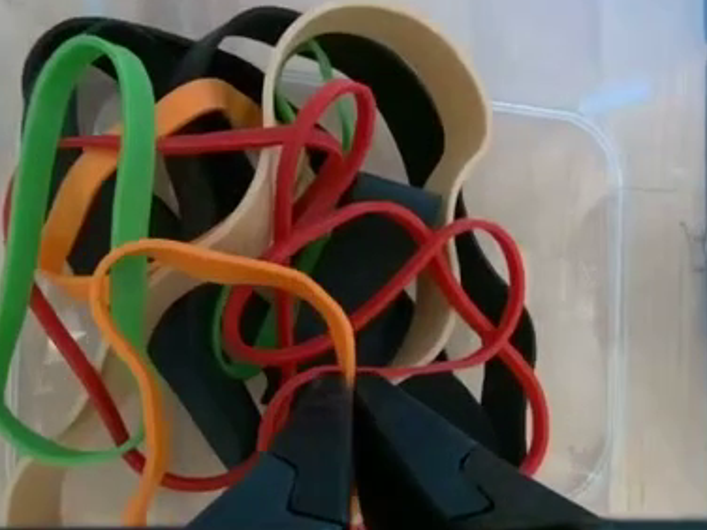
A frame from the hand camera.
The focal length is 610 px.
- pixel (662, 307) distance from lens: 21.3 cm.
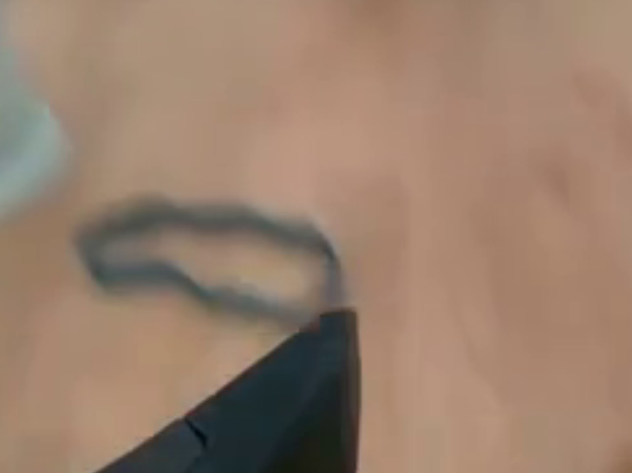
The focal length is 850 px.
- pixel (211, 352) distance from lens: 43.2 cm.
